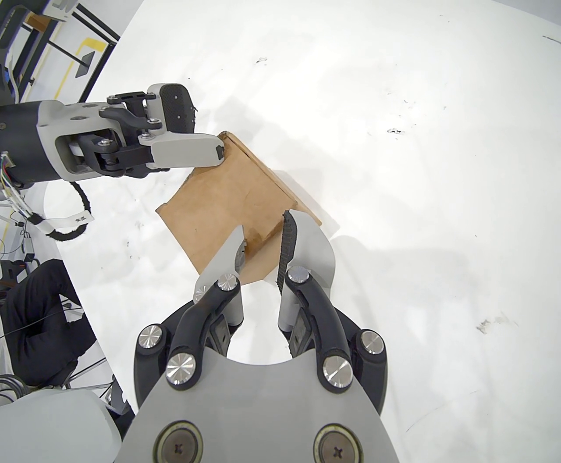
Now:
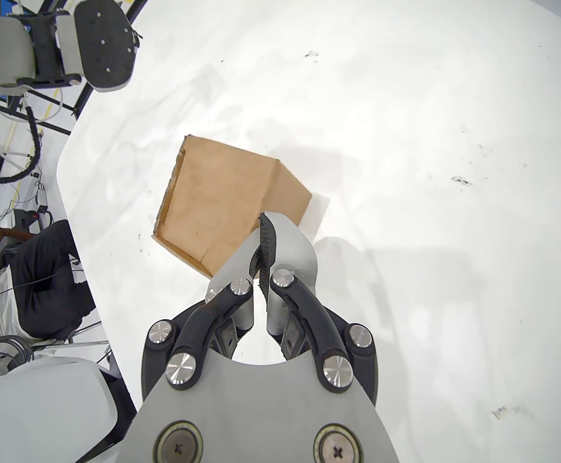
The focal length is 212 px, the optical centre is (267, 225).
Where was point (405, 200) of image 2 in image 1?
[354, 157]
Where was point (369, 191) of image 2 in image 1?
[324, 157]
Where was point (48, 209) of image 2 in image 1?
[35, 256]
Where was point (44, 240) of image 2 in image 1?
[34, 281]
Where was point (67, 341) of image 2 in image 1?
[64, 387]
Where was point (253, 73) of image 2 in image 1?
[216, 82]
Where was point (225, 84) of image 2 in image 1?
[194, 96]
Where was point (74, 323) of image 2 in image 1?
[70, 365]
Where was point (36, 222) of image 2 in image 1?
[23, 271]
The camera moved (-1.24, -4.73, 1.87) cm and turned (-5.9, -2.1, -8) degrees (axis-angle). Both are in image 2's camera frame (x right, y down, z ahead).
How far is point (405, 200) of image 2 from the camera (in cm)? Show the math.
Same point in image 1: (354, 157)
Lens distortion: too large to triangulate
Depth by eye ≈ 15.3 cm
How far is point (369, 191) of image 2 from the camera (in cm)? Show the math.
Same point in image 1: (324, 157)
Lens distortion: small
With the camera's turn undone = (324, 157) rotated by (5.9, 2.1, 8) degrees = (346, 141)
Shift in y = 141 - 191 = -50 px
Pixels from centre = 141 - 225 = -84 px
Depth = (focal length * move down - pixels from centre * move ahead) / shift = (212 * (-4.73) - (-84) * 1.87) / (-50) = (-1002.76 - (-157.08)) / (-50) = -845.68 / (-50) = 16.9 cm
